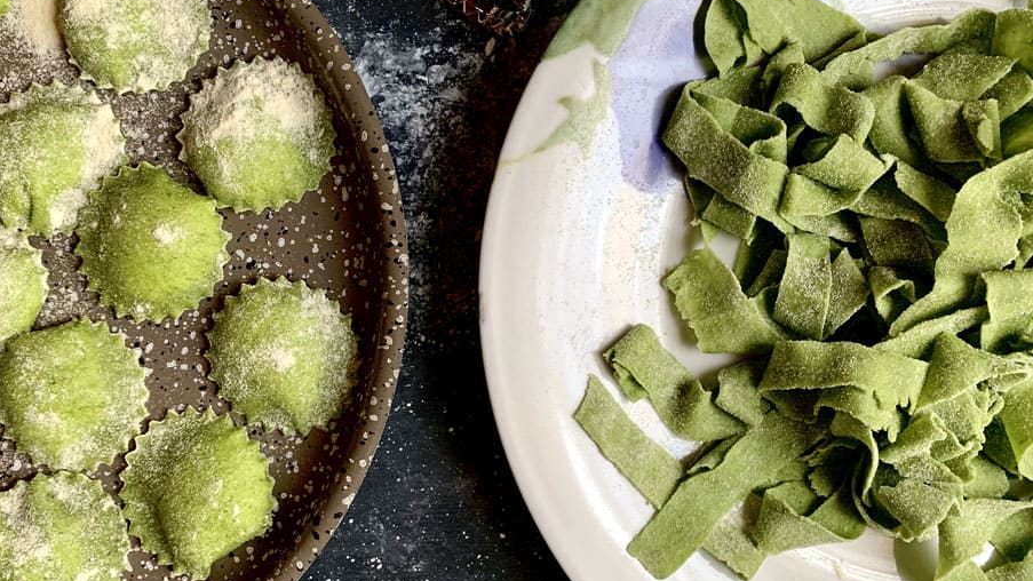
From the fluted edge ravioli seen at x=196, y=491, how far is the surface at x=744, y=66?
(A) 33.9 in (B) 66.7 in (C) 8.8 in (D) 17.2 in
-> (C)
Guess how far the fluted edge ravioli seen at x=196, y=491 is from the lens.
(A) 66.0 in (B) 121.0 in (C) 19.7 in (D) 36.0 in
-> (C)
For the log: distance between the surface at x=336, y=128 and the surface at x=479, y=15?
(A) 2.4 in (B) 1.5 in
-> (A)
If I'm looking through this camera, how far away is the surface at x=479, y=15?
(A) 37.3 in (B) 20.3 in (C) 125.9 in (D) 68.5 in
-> (B)
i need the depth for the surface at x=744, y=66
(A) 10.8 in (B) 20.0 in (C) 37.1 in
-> (B)
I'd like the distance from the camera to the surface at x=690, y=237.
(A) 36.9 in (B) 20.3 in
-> (B)
